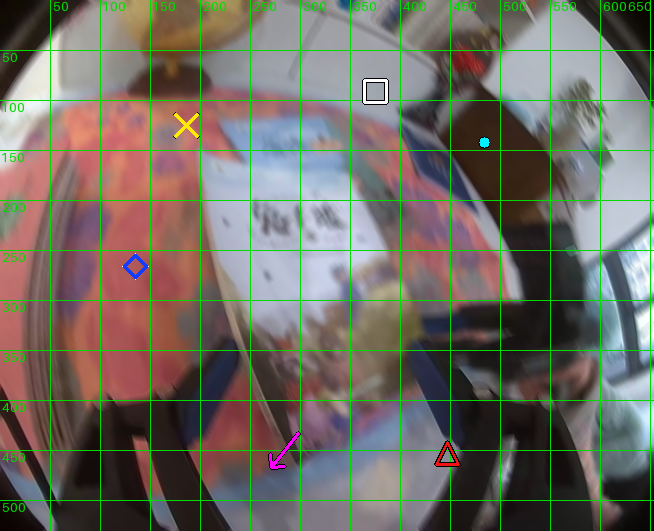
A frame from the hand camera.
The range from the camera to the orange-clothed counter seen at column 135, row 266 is 6 inches.
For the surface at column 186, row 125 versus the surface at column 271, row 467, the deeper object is the surface at column 186, row 125.
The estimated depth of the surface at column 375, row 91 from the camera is 19 inches.
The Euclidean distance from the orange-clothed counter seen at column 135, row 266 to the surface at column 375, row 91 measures 24 inches.
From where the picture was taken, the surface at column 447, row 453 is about 7 inches away.
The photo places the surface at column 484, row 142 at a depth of 21 inches.
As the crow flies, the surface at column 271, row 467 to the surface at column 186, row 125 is 13 inches.
